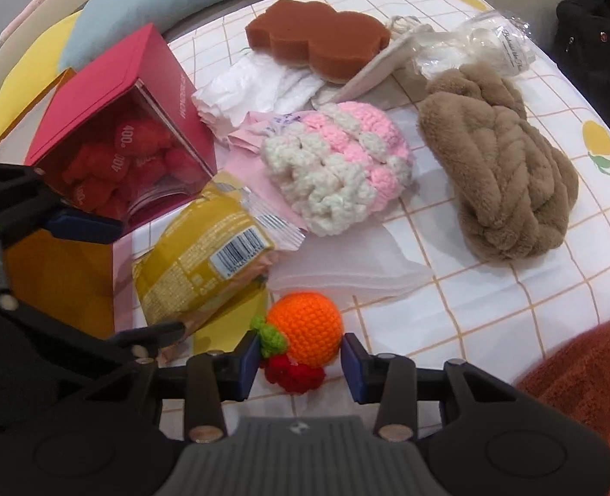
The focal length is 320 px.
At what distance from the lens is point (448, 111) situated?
5.30 inches

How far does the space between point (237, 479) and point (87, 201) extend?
25.9cm

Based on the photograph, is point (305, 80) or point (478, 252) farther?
point (305, 80)

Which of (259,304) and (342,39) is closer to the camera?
(259,304)

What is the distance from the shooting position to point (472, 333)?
0.159 m

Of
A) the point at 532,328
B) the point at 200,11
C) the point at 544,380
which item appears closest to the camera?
the point at 544,380

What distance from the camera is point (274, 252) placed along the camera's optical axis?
0.179 meters

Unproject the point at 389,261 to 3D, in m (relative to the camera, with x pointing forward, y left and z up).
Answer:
(0.191, -0.051, -0.008)

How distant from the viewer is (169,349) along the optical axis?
19.9 cm

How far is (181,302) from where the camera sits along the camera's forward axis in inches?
7.25

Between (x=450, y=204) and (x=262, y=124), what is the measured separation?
147 millimetres

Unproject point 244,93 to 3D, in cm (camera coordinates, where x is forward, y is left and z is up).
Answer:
(25.3, 5.1, 13.3)

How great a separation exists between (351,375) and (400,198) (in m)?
0.139

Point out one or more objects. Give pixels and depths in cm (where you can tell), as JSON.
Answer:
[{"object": "tan plush braided pillow", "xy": [497, 167], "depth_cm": 13.6}, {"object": "pink-and-cream crochet hat", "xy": [341, 163], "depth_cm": 18.7}, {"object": "white bedsheet", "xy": [522, 293], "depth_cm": 16.2}, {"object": "clear window", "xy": [120, 132]}, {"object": "brown foam sponge", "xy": [320, 37], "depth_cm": 23.3}, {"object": "green leaf", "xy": [271, 338], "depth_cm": 13.5}]

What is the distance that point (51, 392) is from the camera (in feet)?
0.238

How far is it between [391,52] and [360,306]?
0.178m

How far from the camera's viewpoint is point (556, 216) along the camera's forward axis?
0.140m

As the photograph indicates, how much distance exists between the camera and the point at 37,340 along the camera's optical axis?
0.279 feet
